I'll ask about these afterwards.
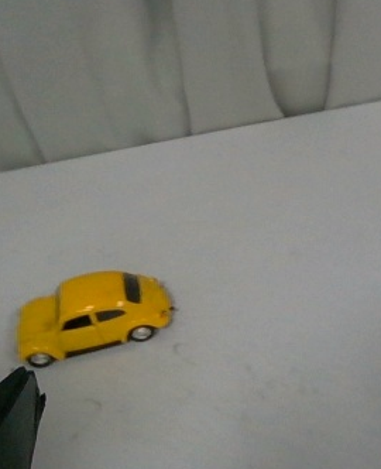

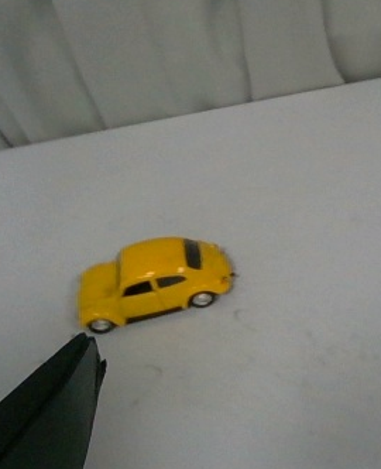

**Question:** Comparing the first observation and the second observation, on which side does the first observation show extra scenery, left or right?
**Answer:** Right

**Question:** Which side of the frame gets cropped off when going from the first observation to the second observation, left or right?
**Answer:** Right

